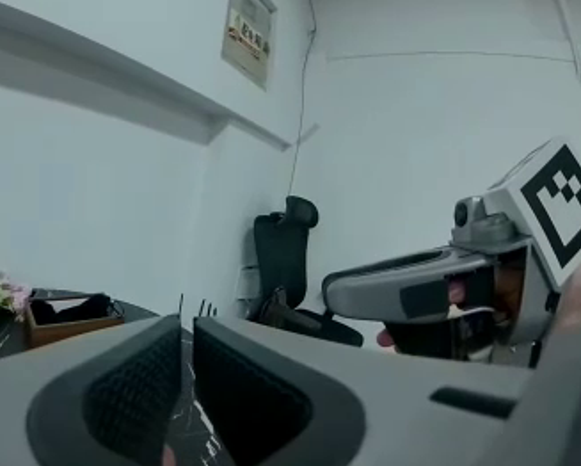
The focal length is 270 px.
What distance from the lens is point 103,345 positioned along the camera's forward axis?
0.068 m

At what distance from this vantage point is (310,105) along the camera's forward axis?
1.770 m

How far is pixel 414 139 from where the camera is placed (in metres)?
1.571

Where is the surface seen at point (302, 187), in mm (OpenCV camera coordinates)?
(88, -297, 1824)

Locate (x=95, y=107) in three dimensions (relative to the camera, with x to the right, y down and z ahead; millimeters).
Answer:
(-595, -396, 623)

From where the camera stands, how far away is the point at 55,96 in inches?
19.46

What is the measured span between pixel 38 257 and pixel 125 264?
34.9cm

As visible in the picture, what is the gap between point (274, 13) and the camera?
4.285 ft

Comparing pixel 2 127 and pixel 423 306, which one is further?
pixel 2 127

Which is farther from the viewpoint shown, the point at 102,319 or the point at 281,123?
the point at 281,123

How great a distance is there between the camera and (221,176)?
3.965ft

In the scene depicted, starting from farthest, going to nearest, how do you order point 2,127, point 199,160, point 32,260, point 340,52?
point 340,52, point 199,160, point 32,260, point 2,127

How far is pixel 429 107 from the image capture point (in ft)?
4.996

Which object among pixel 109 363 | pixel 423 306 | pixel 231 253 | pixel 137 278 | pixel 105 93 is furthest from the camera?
pixel 231 253

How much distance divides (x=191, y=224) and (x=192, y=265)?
212 millimetres

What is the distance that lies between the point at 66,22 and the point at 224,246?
1191 mm

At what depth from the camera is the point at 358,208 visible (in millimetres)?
1714

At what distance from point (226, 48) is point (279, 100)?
52.4 cm

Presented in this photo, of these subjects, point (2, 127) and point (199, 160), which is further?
point (199, 160)

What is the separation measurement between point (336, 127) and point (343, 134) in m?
0.068

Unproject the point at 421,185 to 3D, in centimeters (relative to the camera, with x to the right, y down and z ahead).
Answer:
(76.2, -24.5, 157.9)

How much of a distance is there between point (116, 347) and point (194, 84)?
39.16 inches

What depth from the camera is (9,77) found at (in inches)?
13.90
